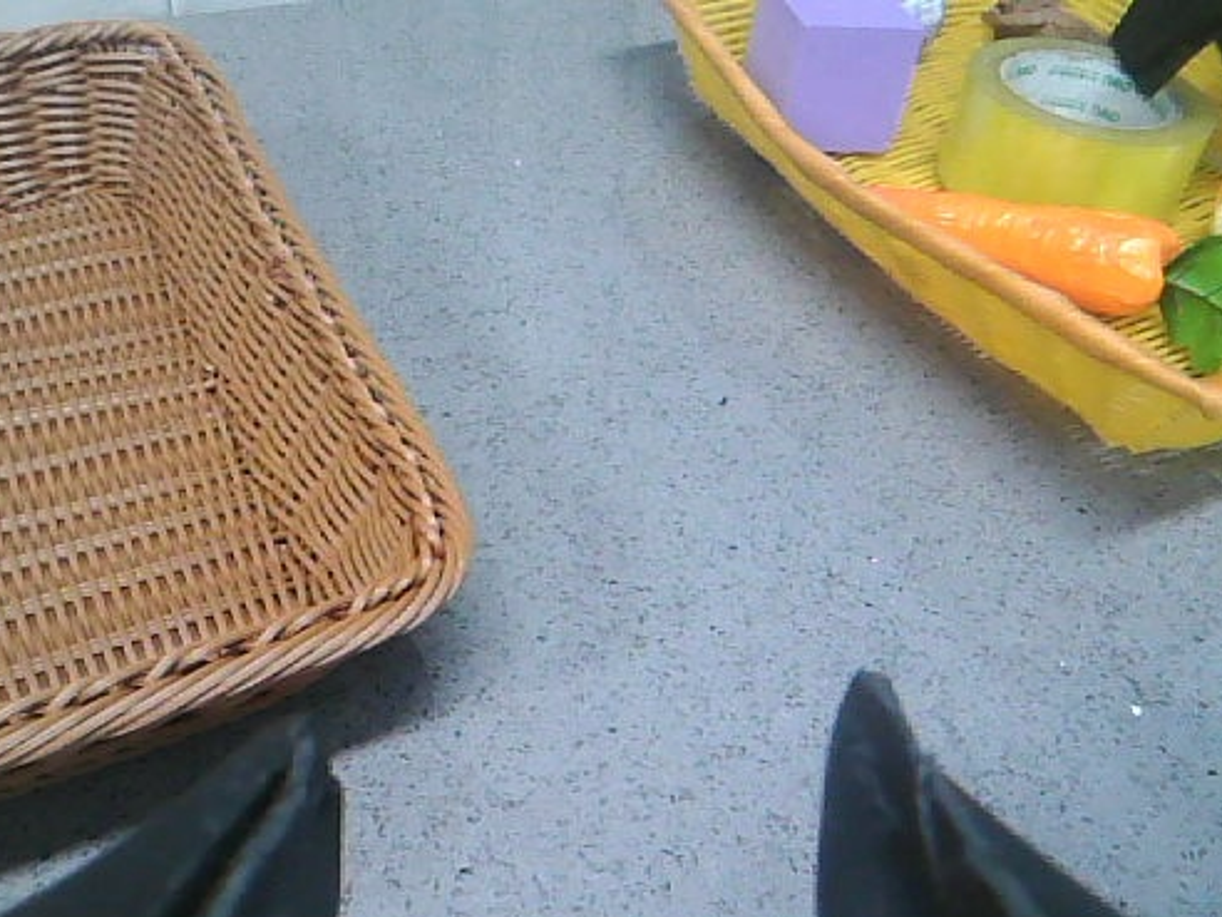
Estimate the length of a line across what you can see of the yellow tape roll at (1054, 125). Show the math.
True span: about 10.3 cm
Edge pixels: (959, 108), (1205, 143)
Span in pixels = sqrt((1205 - 959)^2 + (143 - 108)^2) = 248 px
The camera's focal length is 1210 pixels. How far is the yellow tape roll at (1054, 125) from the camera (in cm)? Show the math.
Depth = focal length * true span / span in pixels = 1210 * 10.3 / 248 = 50.3 cm
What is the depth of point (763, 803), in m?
0.35
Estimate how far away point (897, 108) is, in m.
0.57
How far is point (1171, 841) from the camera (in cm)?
34.8
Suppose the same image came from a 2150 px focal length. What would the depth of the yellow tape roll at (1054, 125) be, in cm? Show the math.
Depth = focal length * true span / span in pixels = 2150 * 10.3 / 248 = 89.3 cm
